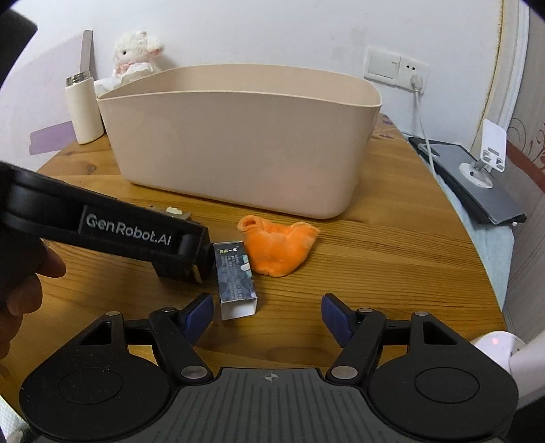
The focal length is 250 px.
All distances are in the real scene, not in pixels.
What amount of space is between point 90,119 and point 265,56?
0.436m

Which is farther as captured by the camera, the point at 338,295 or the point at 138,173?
the point at 138,173

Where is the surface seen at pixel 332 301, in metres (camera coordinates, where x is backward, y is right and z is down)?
(-0.120, 0.029, 0.030)

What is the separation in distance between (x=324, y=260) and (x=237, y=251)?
0.076 meters

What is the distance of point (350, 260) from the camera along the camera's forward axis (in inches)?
8.42

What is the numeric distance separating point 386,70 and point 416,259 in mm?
548

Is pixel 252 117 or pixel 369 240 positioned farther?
pixel 369 240

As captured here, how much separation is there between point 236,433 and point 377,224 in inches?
9.76

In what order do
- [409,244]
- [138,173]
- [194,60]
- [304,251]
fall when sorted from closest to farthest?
[304,251] → [409,244] → [138,173] → [194,60]

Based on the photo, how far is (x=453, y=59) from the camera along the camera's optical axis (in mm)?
414

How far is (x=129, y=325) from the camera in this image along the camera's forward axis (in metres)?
0.081

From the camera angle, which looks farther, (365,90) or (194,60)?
(194,60)

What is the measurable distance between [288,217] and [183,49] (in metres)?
0.600

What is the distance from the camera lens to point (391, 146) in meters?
0.408

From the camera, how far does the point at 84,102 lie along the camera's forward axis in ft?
1.131

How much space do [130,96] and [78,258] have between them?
16.3 centimetres

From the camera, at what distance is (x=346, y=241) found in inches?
9.05

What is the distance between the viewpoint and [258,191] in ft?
0.749

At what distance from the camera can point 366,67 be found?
1.634 ft

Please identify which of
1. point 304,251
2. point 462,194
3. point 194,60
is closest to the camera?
point 304,251

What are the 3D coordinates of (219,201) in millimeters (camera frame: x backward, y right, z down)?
(-262, -56, -41)

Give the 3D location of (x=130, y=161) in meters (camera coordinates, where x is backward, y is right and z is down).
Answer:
(-0.245, -0.159, -0.088)

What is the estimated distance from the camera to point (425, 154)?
19.90 inches
